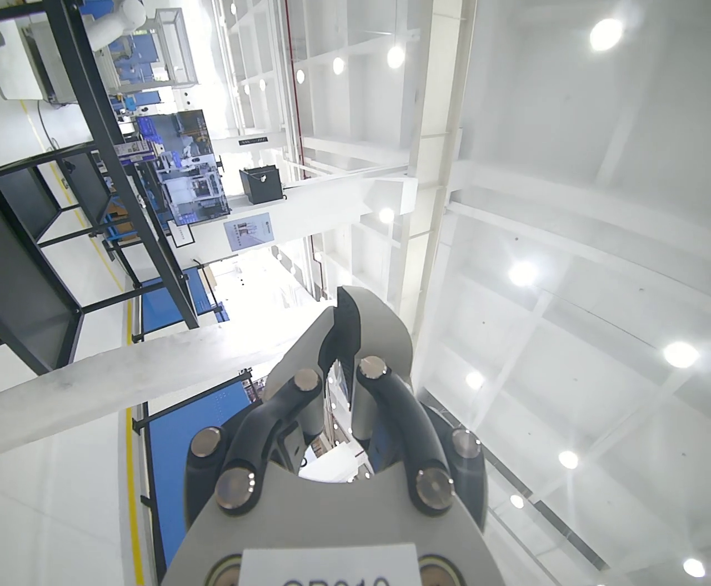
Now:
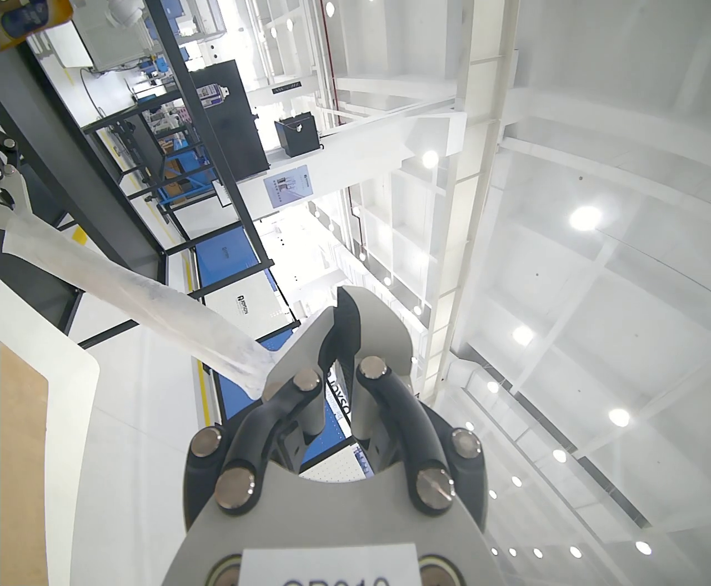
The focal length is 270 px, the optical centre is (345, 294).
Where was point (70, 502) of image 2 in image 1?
out of view
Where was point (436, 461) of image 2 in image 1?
on the gripper
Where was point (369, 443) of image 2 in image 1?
on the gripper
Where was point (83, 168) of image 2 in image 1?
out of view
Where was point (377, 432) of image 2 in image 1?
on the gripper
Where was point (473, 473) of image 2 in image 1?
on the gripper
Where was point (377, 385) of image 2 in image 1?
on the gripper
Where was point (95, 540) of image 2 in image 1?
out of view
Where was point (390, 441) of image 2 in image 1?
on the gripper
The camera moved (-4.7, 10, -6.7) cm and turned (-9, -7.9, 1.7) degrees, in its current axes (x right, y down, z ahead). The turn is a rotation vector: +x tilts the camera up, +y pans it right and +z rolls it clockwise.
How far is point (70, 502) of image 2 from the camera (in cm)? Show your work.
Match in image 1: out of view, so can't triangulate
Depth by eye ≈ 40.8 cm
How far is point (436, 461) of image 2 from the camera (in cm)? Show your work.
Match in image 1: it moves with the camera, so can't triangulate
Depth by eye ≈ 6.2 cm
